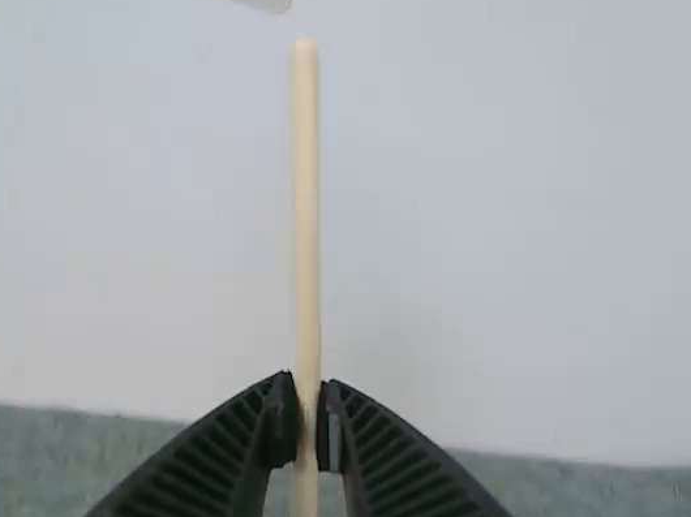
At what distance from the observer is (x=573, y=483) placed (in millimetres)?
495

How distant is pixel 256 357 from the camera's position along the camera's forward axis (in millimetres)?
527

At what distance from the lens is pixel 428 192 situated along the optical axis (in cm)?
46.3

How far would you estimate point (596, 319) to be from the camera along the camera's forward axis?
1.717 feet

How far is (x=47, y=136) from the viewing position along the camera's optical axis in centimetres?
43.5

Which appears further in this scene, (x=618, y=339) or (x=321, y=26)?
(x=618, y=339)

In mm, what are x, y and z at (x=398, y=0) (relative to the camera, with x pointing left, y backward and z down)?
(-35, -401, -173)

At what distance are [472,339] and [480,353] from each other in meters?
0.018

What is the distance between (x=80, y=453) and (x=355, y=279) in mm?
258

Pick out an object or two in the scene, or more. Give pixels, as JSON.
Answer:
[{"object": "single chopstick", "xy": [305, 209]}]

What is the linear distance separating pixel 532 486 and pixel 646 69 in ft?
1.101

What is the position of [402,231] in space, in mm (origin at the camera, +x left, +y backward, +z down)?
(-46, -478, -22)

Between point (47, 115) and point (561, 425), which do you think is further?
point (561, 425)

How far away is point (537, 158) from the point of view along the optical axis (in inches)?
17.79

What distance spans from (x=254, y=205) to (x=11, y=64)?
7.51 inches

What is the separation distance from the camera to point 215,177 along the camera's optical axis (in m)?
0.452

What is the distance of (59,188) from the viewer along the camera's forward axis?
45.3cm

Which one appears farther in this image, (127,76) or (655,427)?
(655,427)
